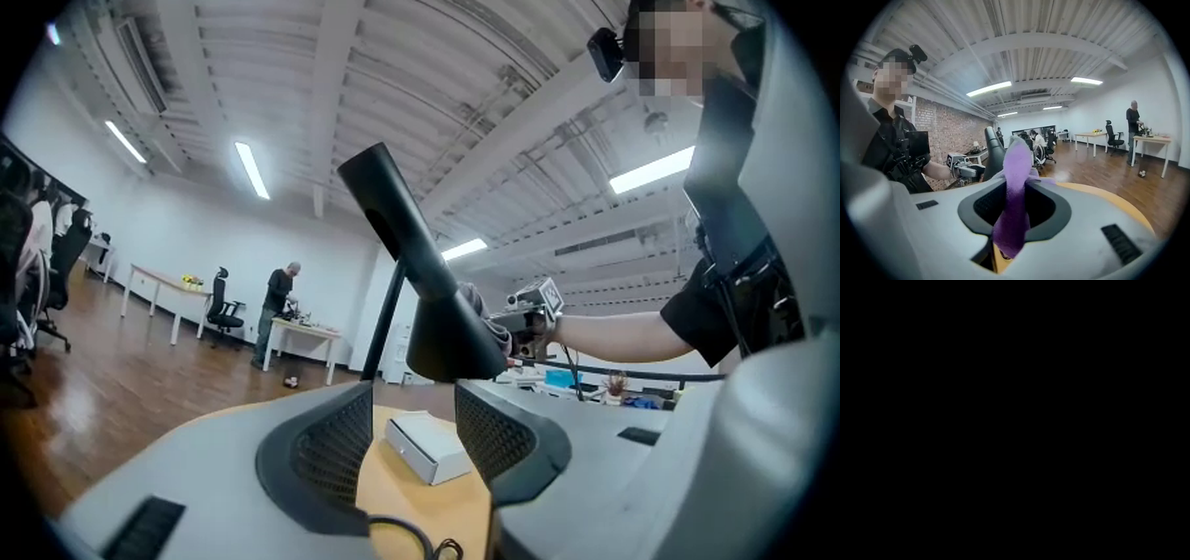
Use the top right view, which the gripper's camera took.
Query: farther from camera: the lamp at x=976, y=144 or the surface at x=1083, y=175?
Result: lamp at x=976, y=144
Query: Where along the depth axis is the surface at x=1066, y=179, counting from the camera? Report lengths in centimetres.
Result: 153
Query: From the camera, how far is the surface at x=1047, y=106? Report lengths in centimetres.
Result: 474
